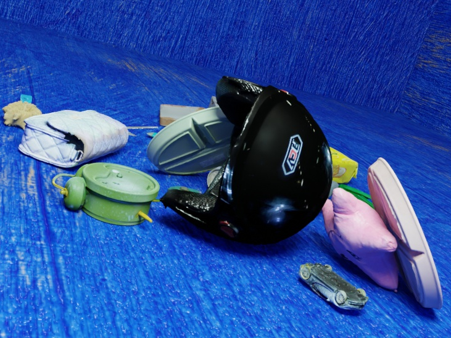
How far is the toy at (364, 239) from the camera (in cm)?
85.4
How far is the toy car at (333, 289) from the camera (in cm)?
76.7
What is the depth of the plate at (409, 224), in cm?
83.3
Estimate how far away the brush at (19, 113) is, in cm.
120.0
